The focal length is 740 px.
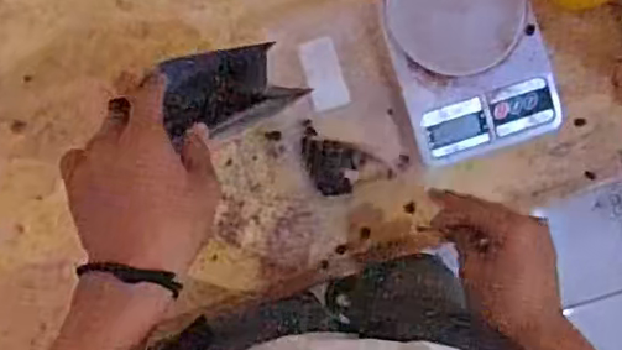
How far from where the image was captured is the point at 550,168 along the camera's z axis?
68.1cm

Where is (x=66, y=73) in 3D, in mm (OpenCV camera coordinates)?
(-215, -91, 688)

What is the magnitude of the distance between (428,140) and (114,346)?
335 millimetres

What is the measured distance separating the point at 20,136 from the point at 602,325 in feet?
4.210

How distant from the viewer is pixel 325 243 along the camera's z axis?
0.687 meters

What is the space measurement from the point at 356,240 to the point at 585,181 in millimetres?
225

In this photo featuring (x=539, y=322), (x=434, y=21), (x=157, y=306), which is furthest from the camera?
(x=434, y=21)

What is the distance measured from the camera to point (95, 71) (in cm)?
68.5

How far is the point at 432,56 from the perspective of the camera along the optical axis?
654 millimetres

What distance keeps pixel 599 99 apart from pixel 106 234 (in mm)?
463

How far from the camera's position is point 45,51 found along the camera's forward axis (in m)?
0.689

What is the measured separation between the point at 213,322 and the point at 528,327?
0.296 meters

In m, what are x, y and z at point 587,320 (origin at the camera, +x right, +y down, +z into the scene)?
(0.601, 0.319, 1.570)

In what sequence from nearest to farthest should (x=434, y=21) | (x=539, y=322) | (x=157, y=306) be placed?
1. (x=157, y=306)
2. (x=539, y=322)
3. (x=434, y=21)

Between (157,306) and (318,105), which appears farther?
(318,105)

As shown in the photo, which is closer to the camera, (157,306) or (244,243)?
(157,306)

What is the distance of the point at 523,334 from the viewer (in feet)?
1.708

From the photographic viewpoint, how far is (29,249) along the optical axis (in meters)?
0.688

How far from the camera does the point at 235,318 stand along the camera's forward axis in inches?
27.17

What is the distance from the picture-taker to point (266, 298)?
691mm

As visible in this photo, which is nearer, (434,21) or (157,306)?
(157,306)

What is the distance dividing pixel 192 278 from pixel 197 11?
23.9cm

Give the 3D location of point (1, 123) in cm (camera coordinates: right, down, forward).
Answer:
(-26.8, -4.7, 69.0)
